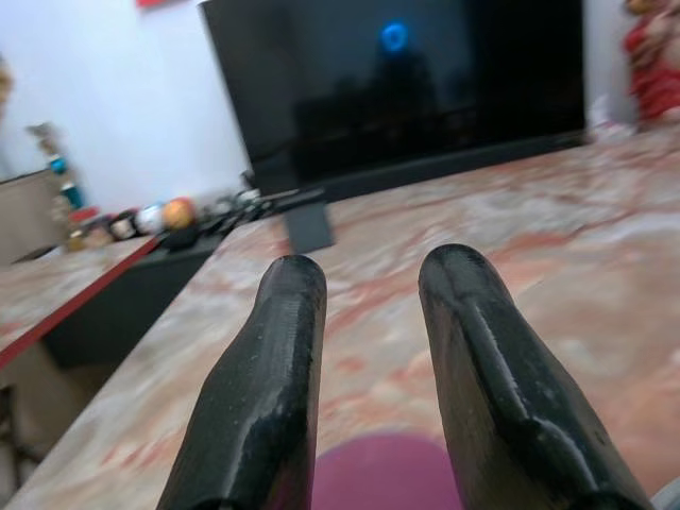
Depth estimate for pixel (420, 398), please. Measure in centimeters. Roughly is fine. approximately 30 cm
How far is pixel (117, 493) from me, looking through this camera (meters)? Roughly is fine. approximately 0.29 m
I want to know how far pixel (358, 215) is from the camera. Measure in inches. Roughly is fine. approximately 29 in
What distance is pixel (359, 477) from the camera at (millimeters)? approximately 158 mm
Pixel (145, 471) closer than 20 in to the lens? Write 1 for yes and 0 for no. 1
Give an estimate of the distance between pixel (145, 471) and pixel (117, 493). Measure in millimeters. approximately 20 mm
